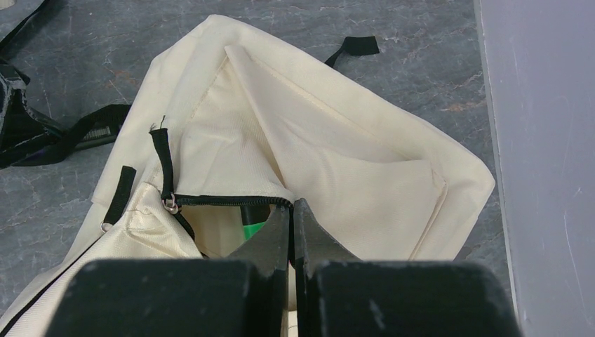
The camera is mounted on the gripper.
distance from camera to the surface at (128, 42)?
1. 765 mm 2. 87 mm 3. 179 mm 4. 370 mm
4
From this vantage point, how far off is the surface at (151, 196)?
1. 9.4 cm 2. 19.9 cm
2
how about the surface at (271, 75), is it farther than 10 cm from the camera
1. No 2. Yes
2
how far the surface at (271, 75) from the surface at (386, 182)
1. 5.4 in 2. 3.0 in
1
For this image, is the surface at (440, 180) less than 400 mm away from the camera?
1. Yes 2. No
1
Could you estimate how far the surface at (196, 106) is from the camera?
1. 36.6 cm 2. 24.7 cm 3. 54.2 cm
2
